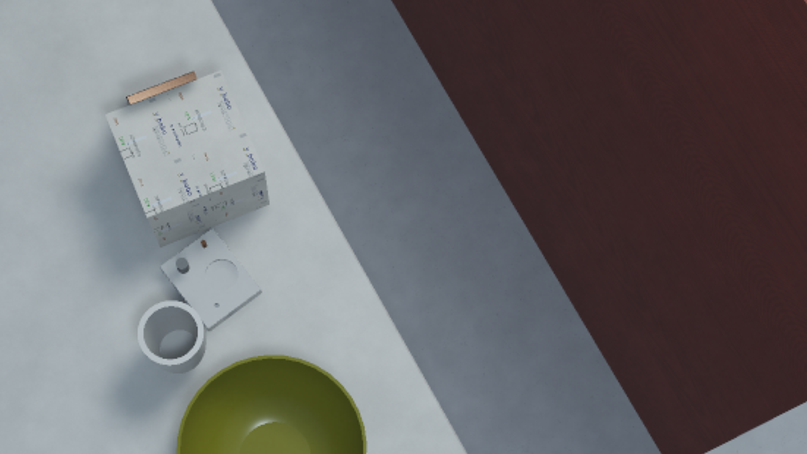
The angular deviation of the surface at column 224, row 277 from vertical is 89°.
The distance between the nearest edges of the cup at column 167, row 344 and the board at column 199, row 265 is 0.8 cm.
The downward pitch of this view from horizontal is 72°.
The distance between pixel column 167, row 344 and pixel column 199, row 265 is 7.8 cm.
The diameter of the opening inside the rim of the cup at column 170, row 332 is 4.6 cm.
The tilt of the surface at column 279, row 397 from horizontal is 42°.
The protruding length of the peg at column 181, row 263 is 1.5 cm.
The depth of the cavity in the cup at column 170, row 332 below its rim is 6.6 cm.
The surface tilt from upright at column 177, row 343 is 90°.
